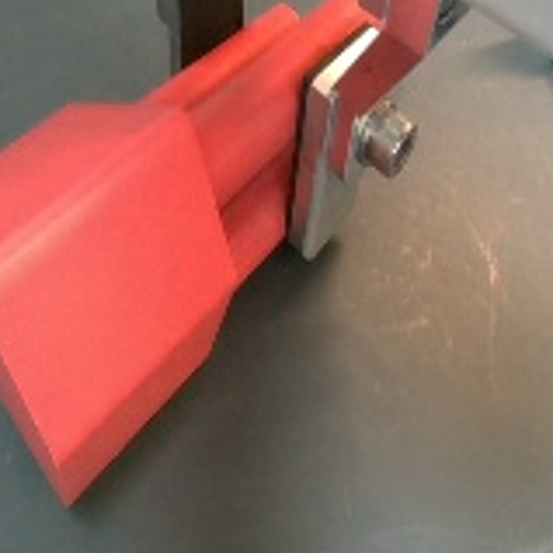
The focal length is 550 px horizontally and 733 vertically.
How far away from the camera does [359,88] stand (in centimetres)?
12.7

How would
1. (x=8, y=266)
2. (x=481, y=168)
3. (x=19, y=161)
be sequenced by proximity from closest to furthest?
(x=8, y=266) < (x=19, y=161) < (x=481, y=168)

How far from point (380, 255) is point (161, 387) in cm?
6.7

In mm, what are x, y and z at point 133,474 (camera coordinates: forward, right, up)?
(121, -32, -34)

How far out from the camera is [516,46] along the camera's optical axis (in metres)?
0.191

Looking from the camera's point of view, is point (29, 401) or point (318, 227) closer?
point (29, 401)

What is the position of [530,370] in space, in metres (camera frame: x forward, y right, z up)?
(0.138, 0.061, -0.017)

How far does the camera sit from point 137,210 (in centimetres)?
9.9

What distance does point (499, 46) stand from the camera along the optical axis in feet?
0.625

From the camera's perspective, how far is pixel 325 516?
120 mm

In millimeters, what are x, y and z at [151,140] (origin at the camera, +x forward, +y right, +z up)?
(100, -23, 19)

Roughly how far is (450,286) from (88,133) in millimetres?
95

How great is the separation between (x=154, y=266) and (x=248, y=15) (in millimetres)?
115

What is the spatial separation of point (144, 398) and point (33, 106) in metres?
0.100

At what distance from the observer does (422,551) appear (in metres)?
0.118

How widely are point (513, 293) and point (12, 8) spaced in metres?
0.183

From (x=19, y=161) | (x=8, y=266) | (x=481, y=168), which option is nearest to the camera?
(x=8, y=266)

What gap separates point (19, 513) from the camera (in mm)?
116

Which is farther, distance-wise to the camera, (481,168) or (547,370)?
(481,168)

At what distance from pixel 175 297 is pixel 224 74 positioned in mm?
49

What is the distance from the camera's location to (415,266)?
15.0 cm

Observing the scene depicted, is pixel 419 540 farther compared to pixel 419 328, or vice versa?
pixel 419 328

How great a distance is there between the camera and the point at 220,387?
131mm
